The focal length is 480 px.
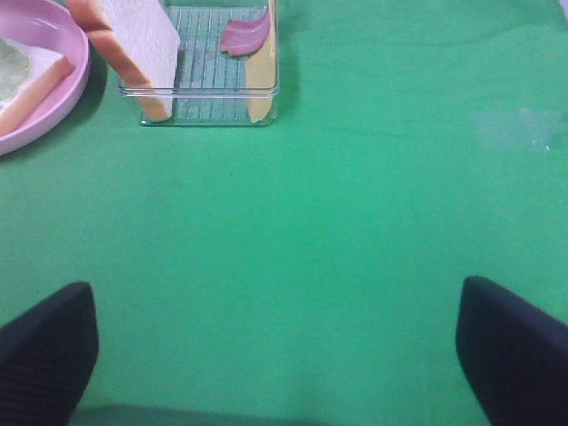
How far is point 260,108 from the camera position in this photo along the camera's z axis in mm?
411

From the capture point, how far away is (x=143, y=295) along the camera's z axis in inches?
13.41

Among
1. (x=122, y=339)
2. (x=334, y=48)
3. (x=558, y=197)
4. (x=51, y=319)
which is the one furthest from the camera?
(x=334, y=48)

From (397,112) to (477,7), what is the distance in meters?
0.186

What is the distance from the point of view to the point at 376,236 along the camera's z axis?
0.371 meters

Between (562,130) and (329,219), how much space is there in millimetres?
231

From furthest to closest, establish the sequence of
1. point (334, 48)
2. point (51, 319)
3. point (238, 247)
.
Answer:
point (334, 48) > point (238, 247) > point (51, 319)

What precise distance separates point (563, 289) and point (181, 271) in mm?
274

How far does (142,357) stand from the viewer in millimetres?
320

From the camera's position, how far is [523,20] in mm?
508

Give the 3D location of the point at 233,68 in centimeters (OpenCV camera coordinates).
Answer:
(-4.8, -13.9, 46.0)

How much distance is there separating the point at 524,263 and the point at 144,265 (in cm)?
27.8

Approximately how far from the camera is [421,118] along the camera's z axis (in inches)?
17.05

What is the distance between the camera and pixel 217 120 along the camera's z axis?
42.2cm

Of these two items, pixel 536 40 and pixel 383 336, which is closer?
pixel 383 336

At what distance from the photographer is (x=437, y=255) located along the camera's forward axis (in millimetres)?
365

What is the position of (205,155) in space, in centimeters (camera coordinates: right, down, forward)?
(-6.6, -4.8, 40.4)

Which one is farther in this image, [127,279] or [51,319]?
[127,279]

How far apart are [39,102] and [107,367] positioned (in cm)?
24.4

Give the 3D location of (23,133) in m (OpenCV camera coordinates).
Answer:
(-0.204, -0.063, 0.377)

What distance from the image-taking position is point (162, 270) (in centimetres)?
35.0

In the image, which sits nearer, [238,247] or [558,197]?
[238,247]

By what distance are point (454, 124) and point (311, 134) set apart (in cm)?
12.8
